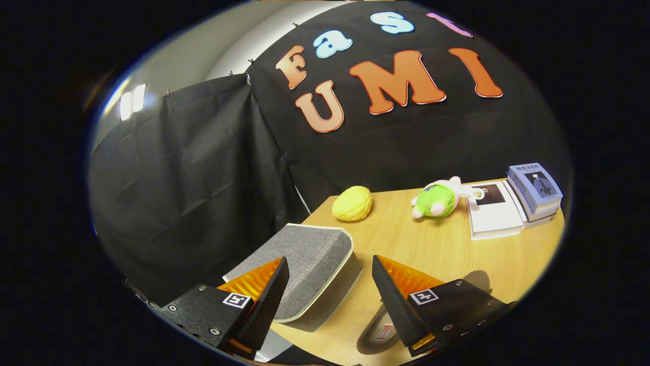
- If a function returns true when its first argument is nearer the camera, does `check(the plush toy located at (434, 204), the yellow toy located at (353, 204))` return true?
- yes
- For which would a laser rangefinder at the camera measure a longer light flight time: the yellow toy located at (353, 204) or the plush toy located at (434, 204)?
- the yellow toy
